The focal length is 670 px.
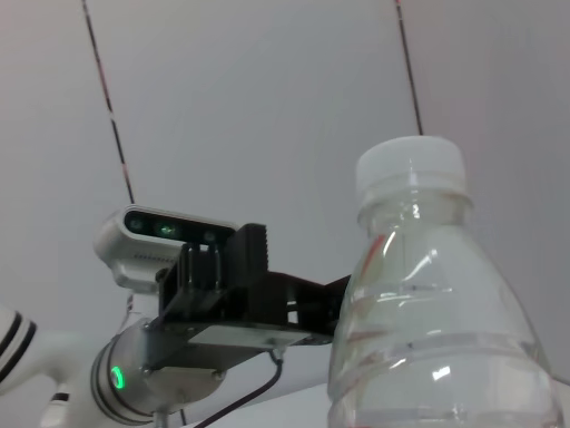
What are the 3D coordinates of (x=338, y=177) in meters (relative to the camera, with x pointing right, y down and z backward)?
(0.072, -0.048, -0.899)

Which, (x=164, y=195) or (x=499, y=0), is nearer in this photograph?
(x=499, y=0)

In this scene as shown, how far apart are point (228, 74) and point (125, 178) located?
18.5 cm

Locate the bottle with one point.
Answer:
(440, 347)

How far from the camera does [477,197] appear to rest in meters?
0.848

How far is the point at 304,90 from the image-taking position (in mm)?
880

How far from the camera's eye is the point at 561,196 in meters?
0.700

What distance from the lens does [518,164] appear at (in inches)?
29.75

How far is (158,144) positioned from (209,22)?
6.45 inches

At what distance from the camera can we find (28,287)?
81.2 cm

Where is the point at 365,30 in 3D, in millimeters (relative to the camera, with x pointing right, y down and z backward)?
(106, -240, -892)

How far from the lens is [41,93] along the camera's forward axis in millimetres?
803

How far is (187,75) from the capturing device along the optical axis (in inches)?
33.21

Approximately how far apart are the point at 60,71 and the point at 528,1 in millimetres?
524

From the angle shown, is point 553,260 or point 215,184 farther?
point 215,184

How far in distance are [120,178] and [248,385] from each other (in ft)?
1.035

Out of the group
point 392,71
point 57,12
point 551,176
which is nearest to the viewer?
point 551,176

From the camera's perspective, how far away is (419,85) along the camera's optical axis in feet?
2.967
